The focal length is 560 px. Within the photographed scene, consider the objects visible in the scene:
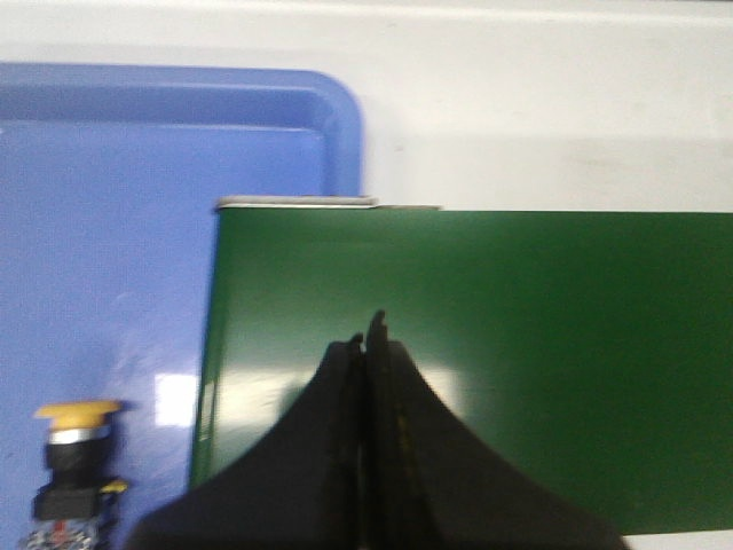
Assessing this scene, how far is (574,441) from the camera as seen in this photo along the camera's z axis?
254mm

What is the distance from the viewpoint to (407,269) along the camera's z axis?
0.27 m

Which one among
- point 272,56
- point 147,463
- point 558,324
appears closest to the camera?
point 558,324

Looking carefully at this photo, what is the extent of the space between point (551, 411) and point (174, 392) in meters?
0.20

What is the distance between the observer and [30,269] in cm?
32.5

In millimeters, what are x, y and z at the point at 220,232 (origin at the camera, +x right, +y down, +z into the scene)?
(-70, -8, 269)

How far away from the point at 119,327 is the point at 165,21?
0.656 feet

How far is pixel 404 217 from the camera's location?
0.28m

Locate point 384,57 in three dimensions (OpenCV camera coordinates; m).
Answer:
(0.011, -0.128, 0.376)

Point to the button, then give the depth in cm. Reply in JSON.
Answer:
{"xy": [78, 456], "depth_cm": 27.4}

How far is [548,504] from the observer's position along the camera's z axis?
0.206ft

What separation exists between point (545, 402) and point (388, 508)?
0.672 feet

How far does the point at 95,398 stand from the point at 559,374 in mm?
243

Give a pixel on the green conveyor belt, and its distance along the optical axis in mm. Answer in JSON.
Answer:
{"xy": [482, 345], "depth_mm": 263}

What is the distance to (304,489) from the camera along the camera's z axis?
6.4 centimetres

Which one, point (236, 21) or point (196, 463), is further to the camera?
point (236, 21)

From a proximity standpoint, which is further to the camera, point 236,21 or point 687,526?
point 236,21

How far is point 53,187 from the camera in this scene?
0.34 metres

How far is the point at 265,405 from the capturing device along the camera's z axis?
0.25 metres

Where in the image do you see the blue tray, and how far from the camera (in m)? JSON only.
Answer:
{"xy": [173, 173], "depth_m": 0.343}
